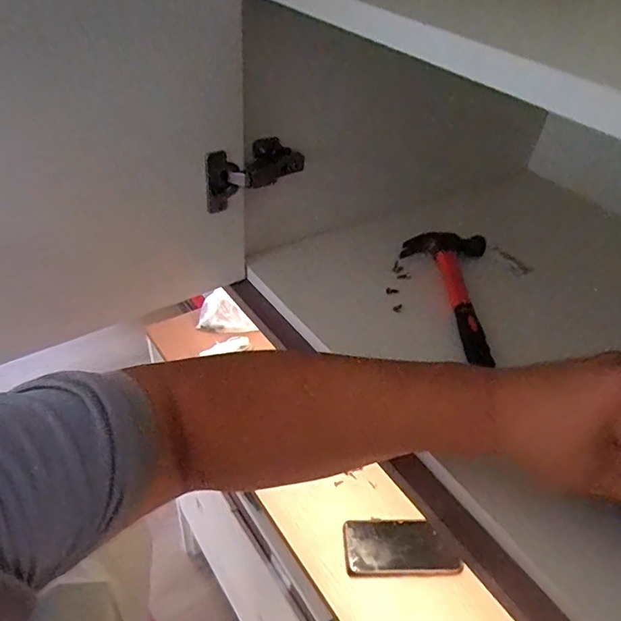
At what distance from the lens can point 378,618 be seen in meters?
0.690

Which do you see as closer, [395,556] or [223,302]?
[395,556]

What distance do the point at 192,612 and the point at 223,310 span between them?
116.0 centimetres

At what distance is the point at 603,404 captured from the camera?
0.292 meters

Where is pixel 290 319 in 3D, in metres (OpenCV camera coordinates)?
(-0.023, 0.011, 0.588)

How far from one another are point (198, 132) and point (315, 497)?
598 mm

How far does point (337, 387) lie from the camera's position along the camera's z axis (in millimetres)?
370

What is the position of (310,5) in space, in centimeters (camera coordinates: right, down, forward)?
(0.0, -28.3, 46.7)

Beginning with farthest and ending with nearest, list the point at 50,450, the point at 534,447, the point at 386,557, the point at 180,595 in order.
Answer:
the point at 180,595
the point at 386,557
the point at 534,447
the point at 50,450

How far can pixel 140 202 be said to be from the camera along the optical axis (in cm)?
45.1

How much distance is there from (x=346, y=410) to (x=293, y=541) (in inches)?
18.39

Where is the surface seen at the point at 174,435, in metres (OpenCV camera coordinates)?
(-0.090, 0.083, 0.334)

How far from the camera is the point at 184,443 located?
1.110 ft

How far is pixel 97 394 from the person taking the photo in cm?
31.9

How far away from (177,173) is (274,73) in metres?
0.144

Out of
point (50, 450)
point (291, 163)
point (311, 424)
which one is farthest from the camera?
point (291, 163)

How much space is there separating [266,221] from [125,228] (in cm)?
16.3

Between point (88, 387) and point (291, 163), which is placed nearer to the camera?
point (88, 387)

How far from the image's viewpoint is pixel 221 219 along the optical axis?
0.535 m

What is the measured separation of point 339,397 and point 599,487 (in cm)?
17.0

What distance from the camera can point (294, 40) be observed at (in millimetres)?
486

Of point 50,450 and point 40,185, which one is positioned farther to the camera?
point 40,185

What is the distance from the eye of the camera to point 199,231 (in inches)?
20.89
